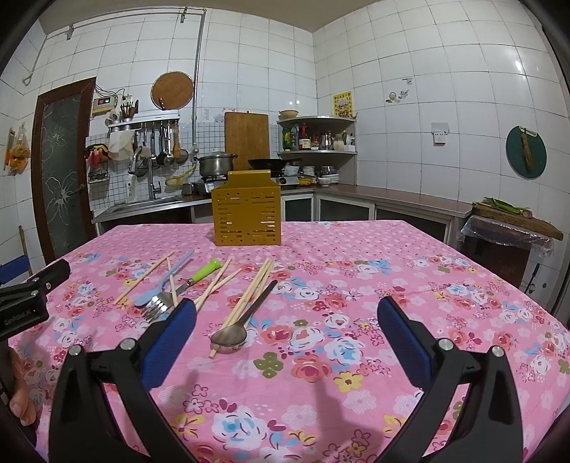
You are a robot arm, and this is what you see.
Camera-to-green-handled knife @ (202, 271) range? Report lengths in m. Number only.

0.340

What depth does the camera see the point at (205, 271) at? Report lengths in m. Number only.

0.345

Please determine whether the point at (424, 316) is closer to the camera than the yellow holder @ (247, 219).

yes

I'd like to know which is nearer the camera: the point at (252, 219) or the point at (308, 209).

point at (252, 219)

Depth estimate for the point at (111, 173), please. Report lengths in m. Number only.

1.257

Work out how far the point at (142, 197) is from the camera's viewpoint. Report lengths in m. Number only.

1.437

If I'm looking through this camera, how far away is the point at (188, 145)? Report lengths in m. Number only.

1.553

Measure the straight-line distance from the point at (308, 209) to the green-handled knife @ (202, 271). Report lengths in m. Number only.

1.378

